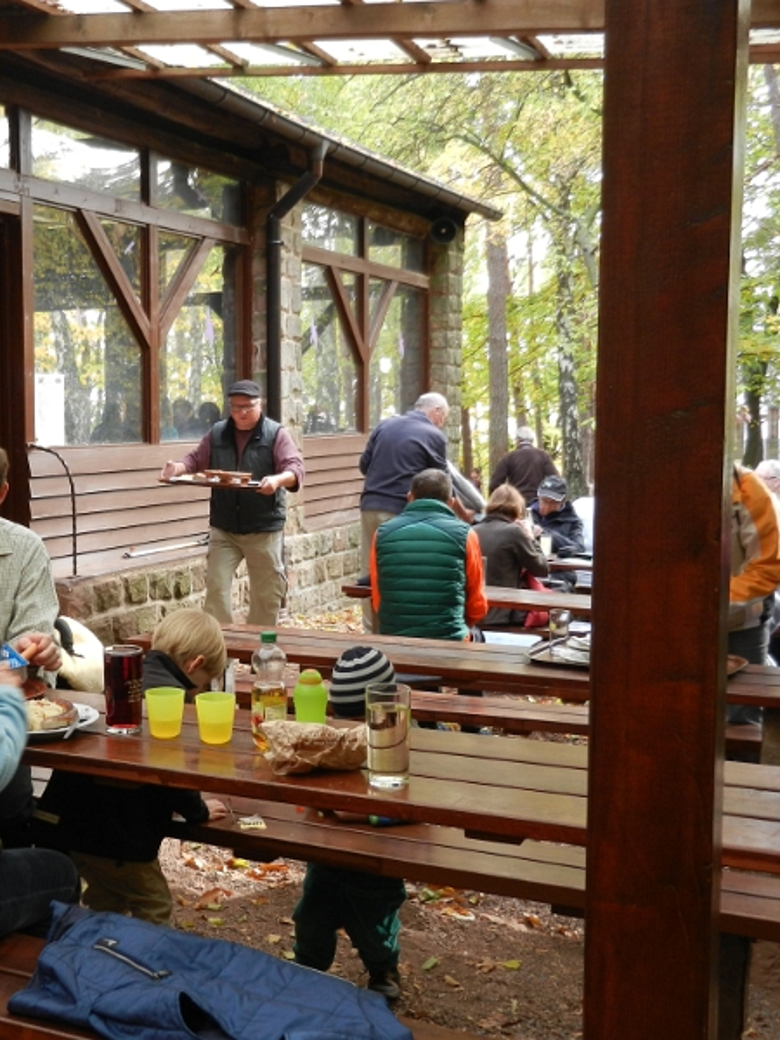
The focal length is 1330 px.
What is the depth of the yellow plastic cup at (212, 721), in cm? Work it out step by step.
Opposite edges: (215, 691), (215, 745)
Actual size ≈ 13.6 cm
Size in the image = 745 - 691 = 54 px
Depth = focal length * actual size / size in the image = 1330 * 13.6 / 54 = 335.0 cm
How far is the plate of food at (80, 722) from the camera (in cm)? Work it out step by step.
Opposite edges: (30, 743), (90, 705)
Actual size ≈ 18.9 cm
Size in the image = sqrt((90 - 30)^2 + (743 - 705)^2) = 71 px
Depth = focal length * actual size / size in the image = 1330 * 18.9 / 71 = 354.0 cm
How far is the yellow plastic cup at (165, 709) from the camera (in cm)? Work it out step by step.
Opposite edges: (165, 686), (165, 739)
Actual size ≈ 13.7 cm
Size in the image = 739 - 686 = 53 px
Depth = focal length * actual size / size in the image = 1330 * 13.7 / 53 = 343.8 cm
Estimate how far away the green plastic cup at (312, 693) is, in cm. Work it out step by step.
Opposite edges: (313, 668), (308, 722)
Actual size ≈ 14.0 cm
Size in the image = sqrt((313 - 308)^2 + (722 - 668)^2) = 54 px
Depth = focal length * actual size / size in the image = 1330 * 14.0 / 54 = 344.8 cm
